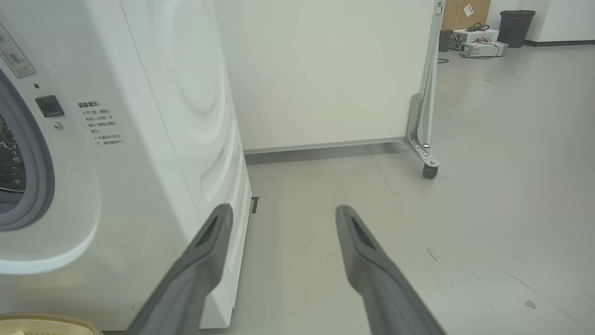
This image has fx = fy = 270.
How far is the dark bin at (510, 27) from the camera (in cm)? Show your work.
True size ≈ 20.9 cm
Edges: (499, 27), (527, 29)
Size in pixels = sqrt((527 - 499)^2 + (29 - 27)^2) = 28 px
Distance = focal length * true size / size in pixels = 270 * 20.9 / 28 = 201.5 cm
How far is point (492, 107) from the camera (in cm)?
114.8
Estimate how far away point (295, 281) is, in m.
0.55
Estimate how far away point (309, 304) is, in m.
0.50
